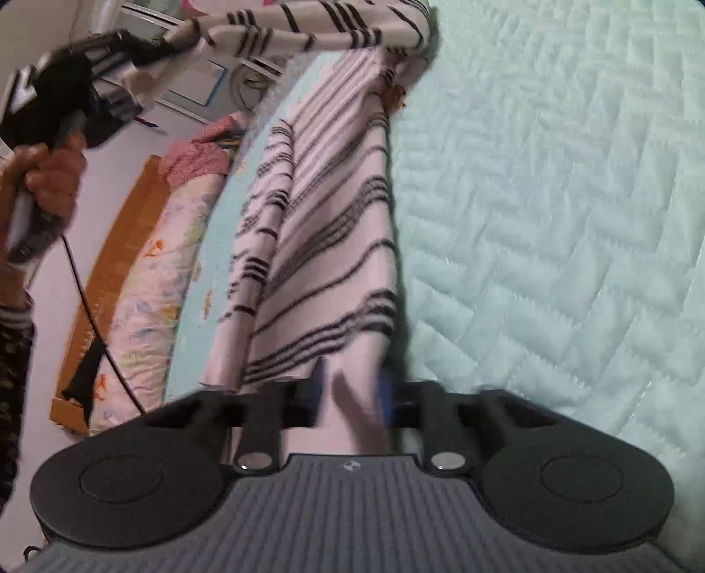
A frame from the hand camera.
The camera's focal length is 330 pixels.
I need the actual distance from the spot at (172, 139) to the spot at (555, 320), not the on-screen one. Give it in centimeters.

284.5

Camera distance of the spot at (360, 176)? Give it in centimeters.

25.5

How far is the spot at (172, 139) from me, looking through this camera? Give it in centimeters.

216.0

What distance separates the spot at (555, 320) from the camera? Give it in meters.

0.107

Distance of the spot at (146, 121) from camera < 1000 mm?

No.

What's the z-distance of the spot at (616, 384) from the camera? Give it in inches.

3.2

